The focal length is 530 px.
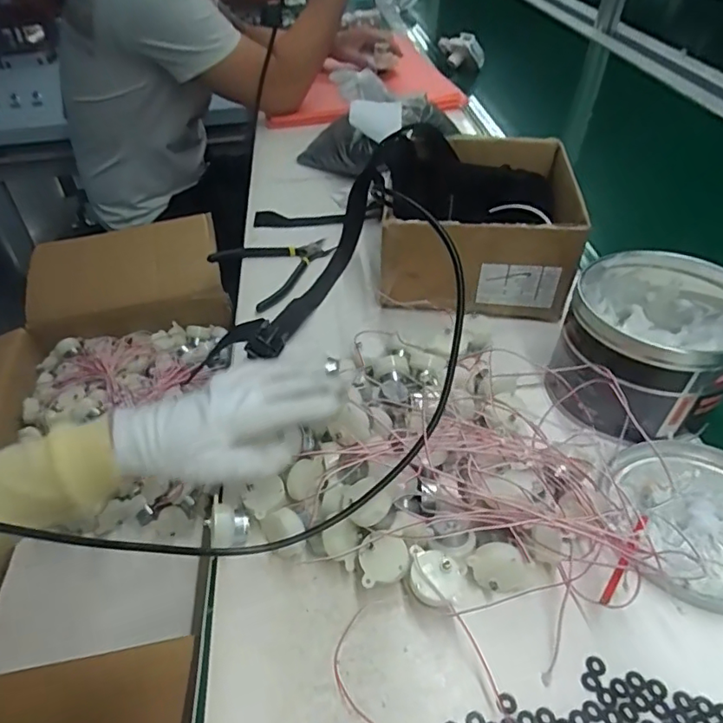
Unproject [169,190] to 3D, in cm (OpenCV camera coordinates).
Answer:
(-38.8, -34.0, 103.8)

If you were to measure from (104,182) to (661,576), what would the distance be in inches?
40.37

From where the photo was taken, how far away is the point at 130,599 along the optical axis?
506 millimetres

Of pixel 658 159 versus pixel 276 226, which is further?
pixel 658 159

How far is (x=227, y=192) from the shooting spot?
1108 millimetres

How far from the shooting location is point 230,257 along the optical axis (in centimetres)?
64.7

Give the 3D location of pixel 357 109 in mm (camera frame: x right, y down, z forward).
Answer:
(-11, -351, 761)

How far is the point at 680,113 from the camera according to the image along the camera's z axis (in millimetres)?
1447

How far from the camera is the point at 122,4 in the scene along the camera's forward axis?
747 mm

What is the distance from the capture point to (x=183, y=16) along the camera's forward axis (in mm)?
786

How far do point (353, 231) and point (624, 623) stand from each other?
49.5 cm

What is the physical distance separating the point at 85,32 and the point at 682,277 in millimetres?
885

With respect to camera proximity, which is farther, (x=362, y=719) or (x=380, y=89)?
(x=380, y=89)

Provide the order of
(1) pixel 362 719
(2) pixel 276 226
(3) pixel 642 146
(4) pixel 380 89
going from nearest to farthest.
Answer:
(1) pixel 362 719 < (2) pixel 276 226 < (4) pixel 380 89 < (3) pixel 642 146

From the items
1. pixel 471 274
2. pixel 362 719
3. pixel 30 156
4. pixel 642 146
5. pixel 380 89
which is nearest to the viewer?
pixel 362 719

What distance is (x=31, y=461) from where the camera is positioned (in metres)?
0.35

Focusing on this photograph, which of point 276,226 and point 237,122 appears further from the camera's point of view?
point 237,122

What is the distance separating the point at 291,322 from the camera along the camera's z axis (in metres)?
0.55

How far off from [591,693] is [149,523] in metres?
0.42

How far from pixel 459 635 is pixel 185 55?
34.88 inches

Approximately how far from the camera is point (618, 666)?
0.33m

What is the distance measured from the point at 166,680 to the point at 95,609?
15.5cm

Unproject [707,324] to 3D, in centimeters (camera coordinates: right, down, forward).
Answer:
(28.1, -2.9, 47.4)
